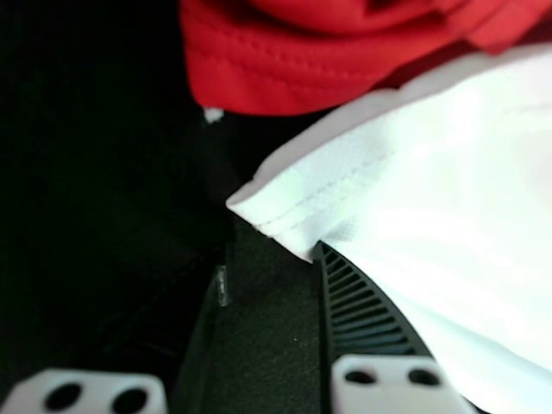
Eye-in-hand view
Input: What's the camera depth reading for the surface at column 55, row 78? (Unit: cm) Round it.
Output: 11 centimetres.
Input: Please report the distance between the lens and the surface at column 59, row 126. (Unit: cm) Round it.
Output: 11 centimetres.
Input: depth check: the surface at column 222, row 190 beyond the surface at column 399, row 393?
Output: Yes.
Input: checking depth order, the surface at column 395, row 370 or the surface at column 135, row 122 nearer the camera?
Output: The surface at column 395, row 370.
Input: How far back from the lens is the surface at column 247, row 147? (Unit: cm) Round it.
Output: 12 centimetres.
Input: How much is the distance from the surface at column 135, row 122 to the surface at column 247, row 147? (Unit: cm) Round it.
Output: 3 centimetres.
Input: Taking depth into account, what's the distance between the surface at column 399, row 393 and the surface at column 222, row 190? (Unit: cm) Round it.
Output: 8 centimetres.
